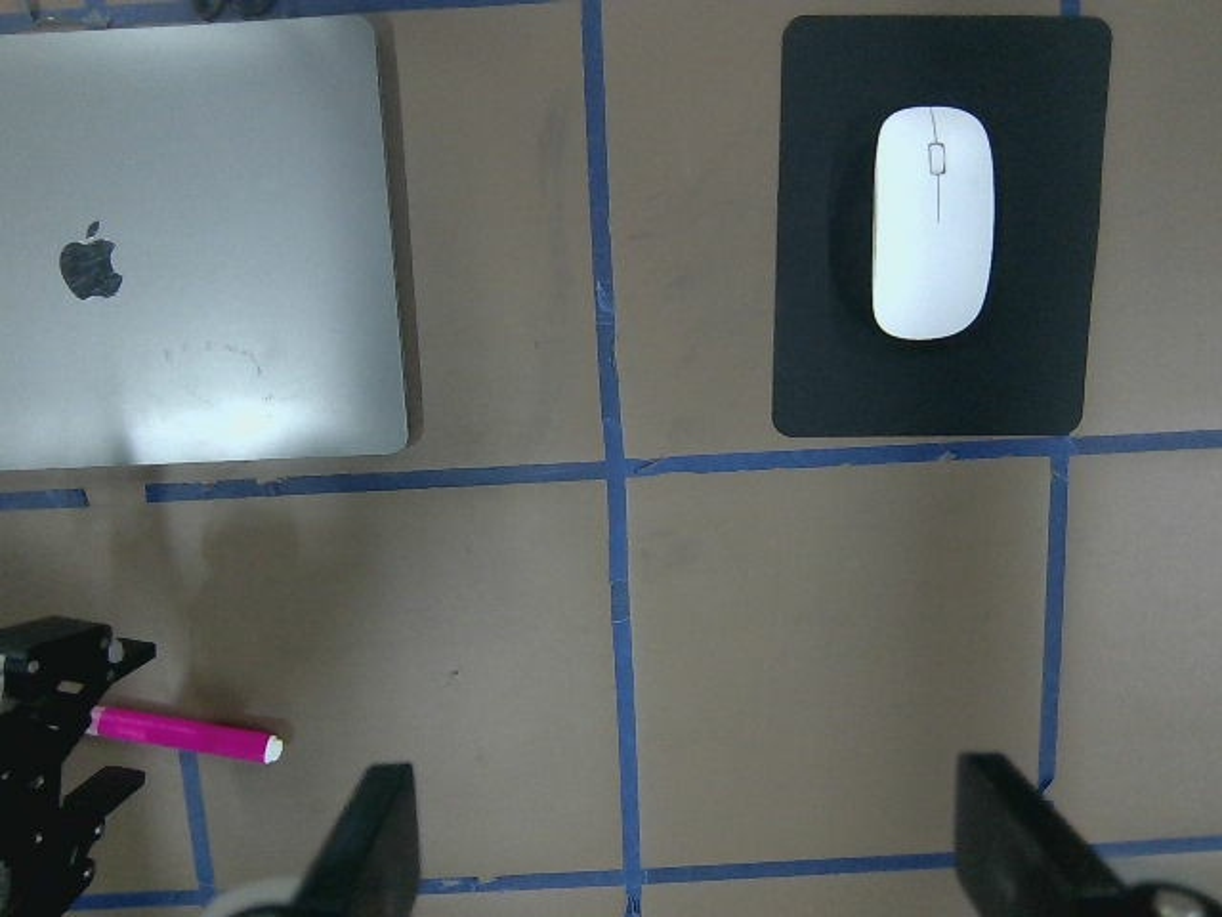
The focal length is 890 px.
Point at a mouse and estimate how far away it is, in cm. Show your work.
Position in the image: (936, 190)
Edge pixels: (929, 339), (937, 108)
Apparent size = √((937 − 929)² + (339 − 108)²) = 231 px
Physical size ≈ 11.1 cm
Distance from the camera = focal length × physical size / apparent size = 890 × 11.1 / 231 = 42.8 cm
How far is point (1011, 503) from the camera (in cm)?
47.9
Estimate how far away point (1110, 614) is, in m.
0.490
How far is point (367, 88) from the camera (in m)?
0.434
